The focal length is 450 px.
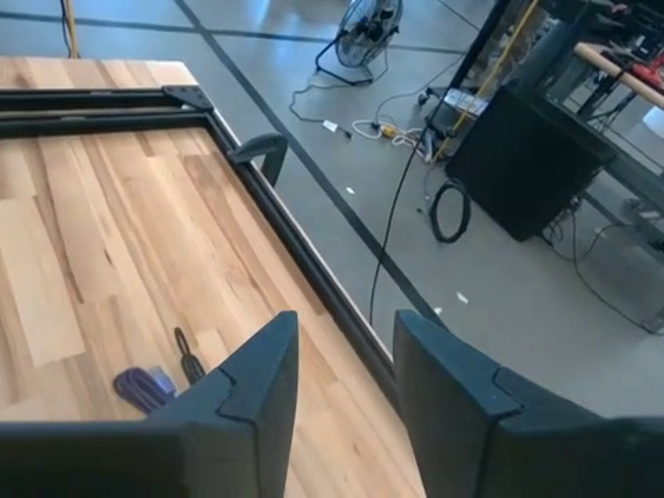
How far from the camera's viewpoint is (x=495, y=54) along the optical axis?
3.05m

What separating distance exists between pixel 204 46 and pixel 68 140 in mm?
2401

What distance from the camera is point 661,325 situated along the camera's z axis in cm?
231.6

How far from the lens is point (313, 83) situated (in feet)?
9.19

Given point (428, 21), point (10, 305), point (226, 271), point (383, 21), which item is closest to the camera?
point (10, 305)

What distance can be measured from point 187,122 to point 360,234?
138.2 centimetres

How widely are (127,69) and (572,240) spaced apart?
256.8 centimetres

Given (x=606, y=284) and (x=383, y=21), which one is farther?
(x=383, y=21)

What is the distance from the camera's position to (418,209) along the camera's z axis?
7.467ft

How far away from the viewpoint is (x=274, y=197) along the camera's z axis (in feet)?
1.94

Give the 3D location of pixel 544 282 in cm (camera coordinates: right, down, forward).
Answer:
(103.7, 16.7, 225.5)

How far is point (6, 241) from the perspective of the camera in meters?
0.43

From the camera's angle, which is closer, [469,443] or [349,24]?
[469,443]

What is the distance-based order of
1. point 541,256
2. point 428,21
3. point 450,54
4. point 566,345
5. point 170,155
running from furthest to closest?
point 428,21 → point 450,54 → point 541,256 → point 566,345 → point 170,155

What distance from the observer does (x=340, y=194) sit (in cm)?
213.6

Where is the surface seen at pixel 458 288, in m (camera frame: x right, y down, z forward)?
(0.546, 0.172, 1.985)

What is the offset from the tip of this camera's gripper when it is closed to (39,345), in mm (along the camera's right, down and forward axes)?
(-260, 65, 267)

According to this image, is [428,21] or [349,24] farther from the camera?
[428,21]

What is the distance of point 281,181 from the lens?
203.5 cm

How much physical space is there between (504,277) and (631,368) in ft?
2.19

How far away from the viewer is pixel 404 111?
2.99 m

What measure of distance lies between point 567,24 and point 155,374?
2697 mm

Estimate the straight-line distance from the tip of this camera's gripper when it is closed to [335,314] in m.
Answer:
0.41

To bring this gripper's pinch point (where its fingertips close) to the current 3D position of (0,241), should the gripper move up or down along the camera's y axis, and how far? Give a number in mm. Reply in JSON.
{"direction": "up", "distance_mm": 27}

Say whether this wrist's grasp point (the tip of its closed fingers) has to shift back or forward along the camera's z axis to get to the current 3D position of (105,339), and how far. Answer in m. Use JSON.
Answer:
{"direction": "forward", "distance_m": 0.293}

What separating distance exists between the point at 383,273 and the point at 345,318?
4.525 feet

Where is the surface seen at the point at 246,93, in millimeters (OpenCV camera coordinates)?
(-470, -854, 2449)
